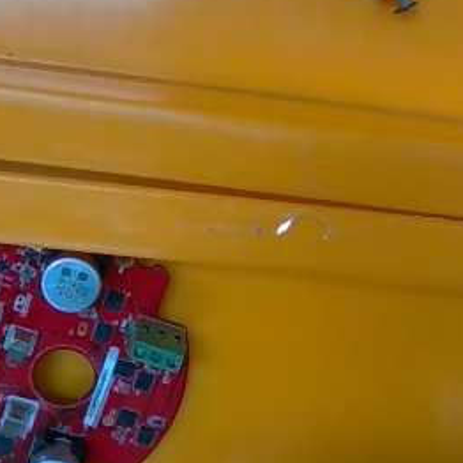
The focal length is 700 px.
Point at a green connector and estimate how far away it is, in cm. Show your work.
Position in the image: (158, 345)
Opposite edges: (129, 340), (186, 353)
Apparent size = √((186 − 129)² + (353 − 340)²) = 58 px
True size ≈ 1.7 cm
Distance from the camera = focal length × true size / apparent size = 700 × 1.7 / 58 = 20.5 cm
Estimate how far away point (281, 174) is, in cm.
14.3
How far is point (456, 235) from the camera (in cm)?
14.6
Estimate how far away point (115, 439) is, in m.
0.224
